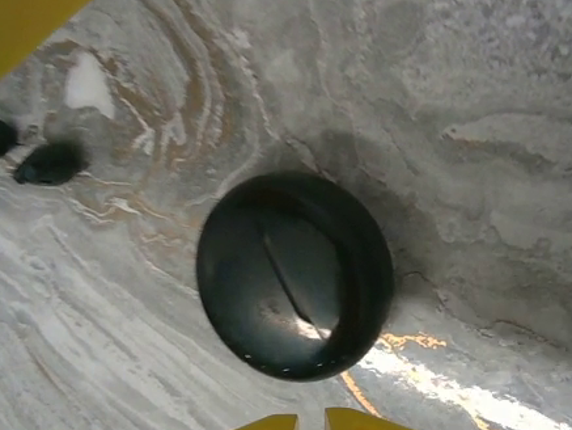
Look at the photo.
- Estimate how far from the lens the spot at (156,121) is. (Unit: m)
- 0.148 m from the camera.
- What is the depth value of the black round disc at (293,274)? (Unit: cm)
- Roughly 10.9 cm.
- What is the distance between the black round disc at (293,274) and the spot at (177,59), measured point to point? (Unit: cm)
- I get 7.0 cm.
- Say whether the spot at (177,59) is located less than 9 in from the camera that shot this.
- Yes.
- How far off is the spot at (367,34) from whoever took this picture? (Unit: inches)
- Approximately 4.4 in.
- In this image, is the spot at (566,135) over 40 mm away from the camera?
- Yes.
